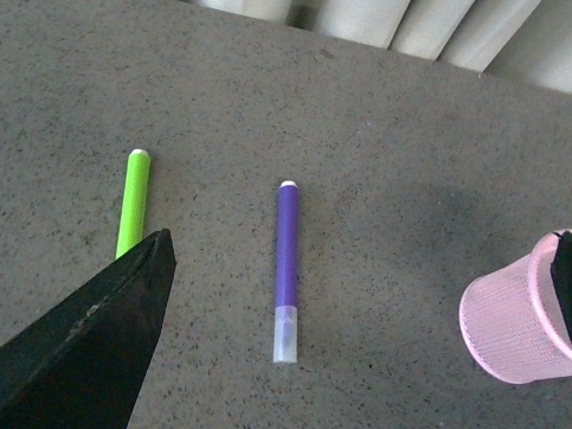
The arm's lateral step to align the jaws with the purple pen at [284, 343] is 3.0 centimeters left.
The z-distance from the camera to the purple pen is 31.3 centimeters.
In the end effector's frame, the purple pen's up/down displacement from the approach line is 19.7 centimeters down.
